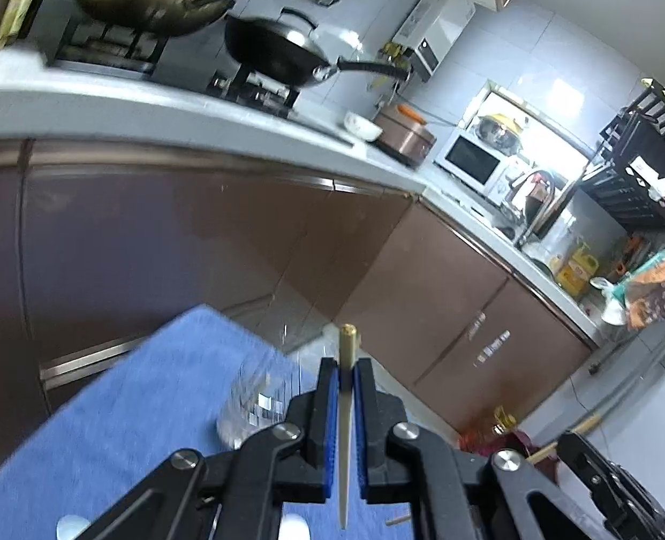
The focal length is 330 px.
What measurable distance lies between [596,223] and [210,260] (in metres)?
1.70

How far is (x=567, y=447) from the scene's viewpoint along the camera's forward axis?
5.60 inches

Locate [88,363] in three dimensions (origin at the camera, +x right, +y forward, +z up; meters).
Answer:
(-0.383, 0.393, -0.140)

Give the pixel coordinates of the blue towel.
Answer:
(137, 429)

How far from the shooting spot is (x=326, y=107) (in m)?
1.31

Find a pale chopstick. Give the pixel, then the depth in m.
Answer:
(346, 402), 0.119 m

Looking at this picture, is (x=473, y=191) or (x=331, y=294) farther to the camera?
(x=473, y=191)

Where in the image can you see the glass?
(258, 397)

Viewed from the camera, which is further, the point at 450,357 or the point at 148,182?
the point at 450,357

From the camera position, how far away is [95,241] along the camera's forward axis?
0.31 meters

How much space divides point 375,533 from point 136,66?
76.9 centimetres

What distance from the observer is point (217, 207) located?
451 millimetres

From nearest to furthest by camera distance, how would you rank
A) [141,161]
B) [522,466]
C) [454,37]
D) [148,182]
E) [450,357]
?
1. [522,466]
2. [141,161]
3. [148,182]
4. [450,357]
5. [454,37]

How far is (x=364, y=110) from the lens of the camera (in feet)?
5.04

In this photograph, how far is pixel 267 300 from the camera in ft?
2.58

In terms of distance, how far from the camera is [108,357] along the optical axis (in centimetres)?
42.6

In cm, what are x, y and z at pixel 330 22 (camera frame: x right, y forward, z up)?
(-2.1, 96.8, 92.5)

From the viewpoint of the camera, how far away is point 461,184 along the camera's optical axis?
1.58 metres

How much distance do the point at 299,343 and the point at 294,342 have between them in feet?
0.25

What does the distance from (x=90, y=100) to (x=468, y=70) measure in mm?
1841
